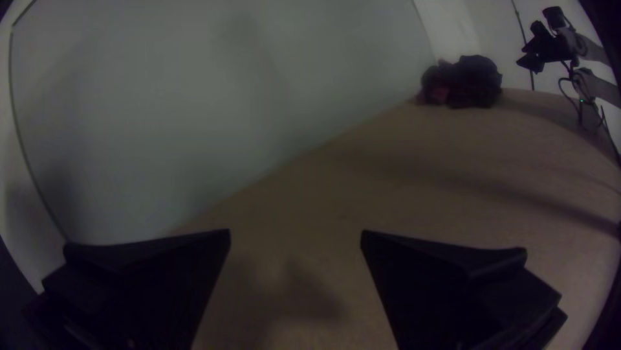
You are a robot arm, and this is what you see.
Operator: How far off is the spot at pixel 175,91 from whoever took this picture? In cm, please. Number only.
Robot: 54.1
Operator: How far is the spot at pixel 301,260 from me, looking through this camera? In cm, please. Number only.
Robot: 24.1
Operator: the spot at pixel 308,91 vs the spot at pixel 350,170, which is further away
Robot: spot at pixel 308,91
Operator: What's the z-distance of the spot at pixel 153,19 from the camera? In cm, please. Number only.
Robot: 43.6
